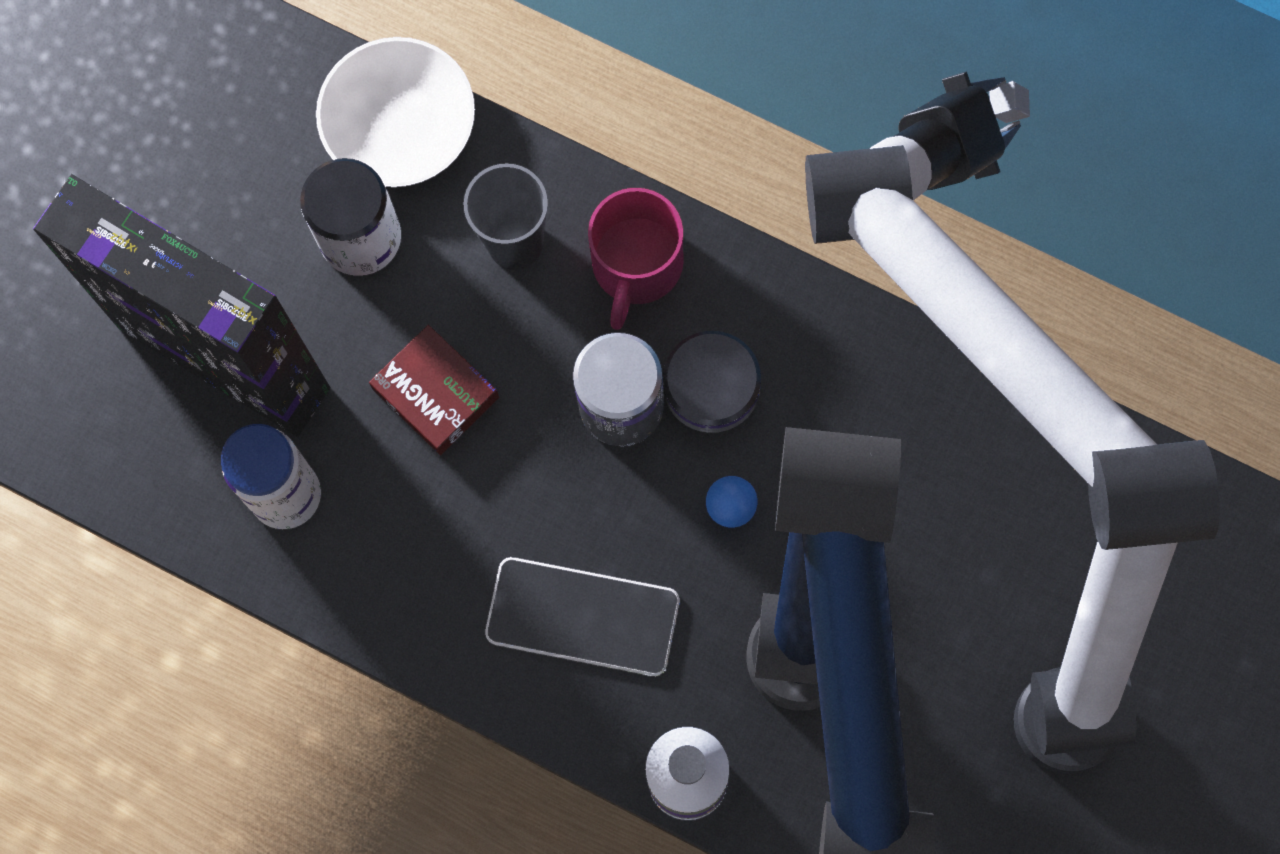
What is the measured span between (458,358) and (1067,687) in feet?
1.971

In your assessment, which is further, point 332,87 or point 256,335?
point 332,87

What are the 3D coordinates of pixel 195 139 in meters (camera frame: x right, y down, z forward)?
(-0.402, -0.260, 2.180)

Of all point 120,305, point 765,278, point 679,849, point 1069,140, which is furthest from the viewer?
point 679,849

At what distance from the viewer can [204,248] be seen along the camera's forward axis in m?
2.156

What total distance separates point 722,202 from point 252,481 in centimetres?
98.9

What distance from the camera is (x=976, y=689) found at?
2.048 meters

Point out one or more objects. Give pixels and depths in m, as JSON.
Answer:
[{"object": "bottle", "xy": [687, 773], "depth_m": 1.900}, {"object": "bowl", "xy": [396, 109], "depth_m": 2.178}]

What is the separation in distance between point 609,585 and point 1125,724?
0.451 m

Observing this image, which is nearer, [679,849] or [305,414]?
[305,414]

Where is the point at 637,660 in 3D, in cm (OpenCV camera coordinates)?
(-0.2, 19.9, 205.2)

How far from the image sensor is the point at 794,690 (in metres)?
2.016

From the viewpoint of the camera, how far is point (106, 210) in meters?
1.863

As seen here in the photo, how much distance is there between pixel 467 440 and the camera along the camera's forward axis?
210.9cm

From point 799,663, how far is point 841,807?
286 mm

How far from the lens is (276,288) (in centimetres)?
214.5

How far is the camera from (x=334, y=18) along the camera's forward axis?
112.78 inches

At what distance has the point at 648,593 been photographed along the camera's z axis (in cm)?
206.5
